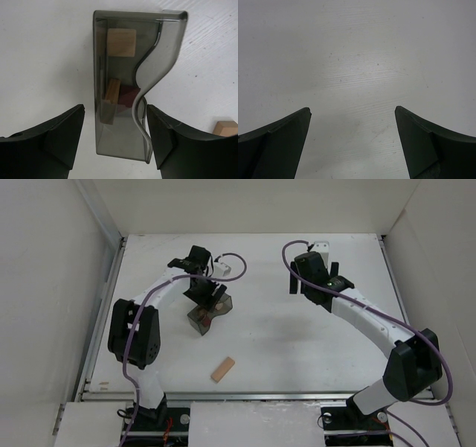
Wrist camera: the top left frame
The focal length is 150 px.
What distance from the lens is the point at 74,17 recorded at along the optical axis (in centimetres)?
16.3

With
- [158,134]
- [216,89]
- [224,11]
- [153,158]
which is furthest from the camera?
[153,158]

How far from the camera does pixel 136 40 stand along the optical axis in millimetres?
175

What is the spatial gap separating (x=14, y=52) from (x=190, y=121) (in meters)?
0.28

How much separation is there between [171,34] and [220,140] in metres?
0.16

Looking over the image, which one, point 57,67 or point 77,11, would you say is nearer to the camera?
point 77,11

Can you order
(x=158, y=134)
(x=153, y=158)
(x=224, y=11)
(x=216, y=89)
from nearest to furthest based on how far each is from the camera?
(x=158, y=134) → (x=224, y=11) → (x=216, y=89) → (x=153, y=158)

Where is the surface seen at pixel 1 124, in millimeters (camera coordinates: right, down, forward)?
(-201, 55, 244)

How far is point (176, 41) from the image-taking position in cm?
17.6

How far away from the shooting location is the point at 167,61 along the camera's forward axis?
0.620 feet

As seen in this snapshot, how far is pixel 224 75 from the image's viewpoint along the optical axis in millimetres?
199

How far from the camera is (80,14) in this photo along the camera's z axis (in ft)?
0.53

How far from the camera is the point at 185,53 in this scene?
0.18 m

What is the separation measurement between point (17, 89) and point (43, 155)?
182 millimetres

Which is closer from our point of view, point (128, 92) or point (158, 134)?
point (158, 134)

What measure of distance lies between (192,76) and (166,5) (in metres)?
0.10

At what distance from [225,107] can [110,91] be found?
0.19 meters

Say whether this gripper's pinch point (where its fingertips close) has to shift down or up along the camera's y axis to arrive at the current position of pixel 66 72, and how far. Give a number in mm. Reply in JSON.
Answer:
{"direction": "up", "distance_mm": 42}

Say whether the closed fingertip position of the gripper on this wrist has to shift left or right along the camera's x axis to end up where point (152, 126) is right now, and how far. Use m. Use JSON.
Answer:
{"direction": "right", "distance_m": 0.032}

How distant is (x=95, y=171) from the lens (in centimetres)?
31.2

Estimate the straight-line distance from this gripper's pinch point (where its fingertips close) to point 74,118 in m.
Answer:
0.05

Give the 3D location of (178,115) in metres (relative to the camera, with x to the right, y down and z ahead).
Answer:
(0.095, 0.038, 0.234)

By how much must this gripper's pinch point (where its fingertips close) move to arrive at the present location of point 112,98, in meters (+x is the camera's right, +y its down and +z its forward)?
(-0.004, -0.008, 0.023)

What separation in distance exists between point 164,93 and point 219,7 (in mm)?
117

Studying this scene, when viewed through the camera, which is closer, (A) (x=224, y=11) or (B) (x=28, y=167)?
(B) (x=28, y=167)

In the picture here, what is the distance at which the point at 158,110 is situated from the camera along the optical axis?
122 mm

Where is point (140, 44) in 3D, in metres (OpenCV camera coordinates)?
(0.025, -0.058, 0.178)
